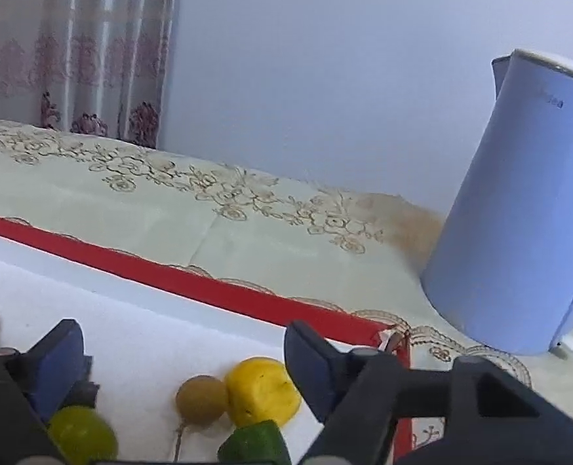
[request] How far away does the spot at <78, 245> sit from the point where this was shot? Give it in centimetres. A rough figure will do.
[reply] around 32 centimetres
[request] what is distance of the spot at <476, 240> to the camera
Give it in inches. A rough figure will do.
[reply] around 15 inches
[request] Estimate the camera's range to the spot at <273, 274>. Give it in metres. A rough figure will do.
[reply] around 0.41 metres
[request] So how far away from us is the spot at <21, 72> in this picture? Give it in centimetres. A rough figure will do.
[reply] around 92 centimetres
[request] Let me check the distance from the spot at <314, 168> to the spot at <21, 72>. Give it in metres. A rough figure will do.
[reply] around 0.74 metres
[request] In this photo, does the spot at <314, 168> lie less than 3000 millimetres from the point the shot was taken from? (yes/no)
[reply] yes
